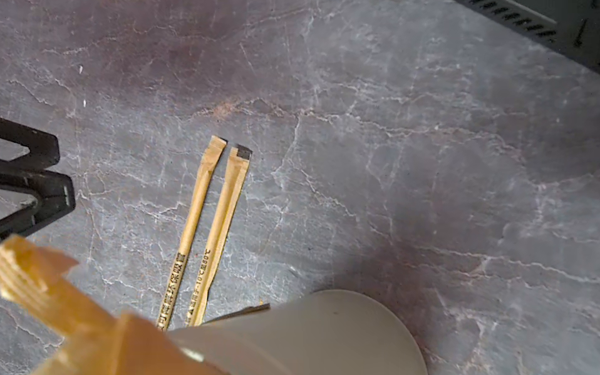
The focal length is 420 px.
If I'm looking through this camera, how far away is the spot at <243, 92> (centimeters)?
The spot at <243, 92> sits about 30.3 cm away.
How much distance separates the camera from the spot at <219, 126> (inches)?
Depth: 12.1 in.
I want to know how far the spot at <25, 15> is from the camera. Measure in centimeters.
Looks like 41.3 cm.
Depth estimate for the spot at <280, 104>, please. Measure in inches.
11.4 in from the camera.
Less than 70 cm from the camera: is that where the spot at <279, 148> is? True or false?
True.
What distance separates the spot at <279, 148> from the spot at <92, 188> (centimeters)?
Close to 17.5 cm.
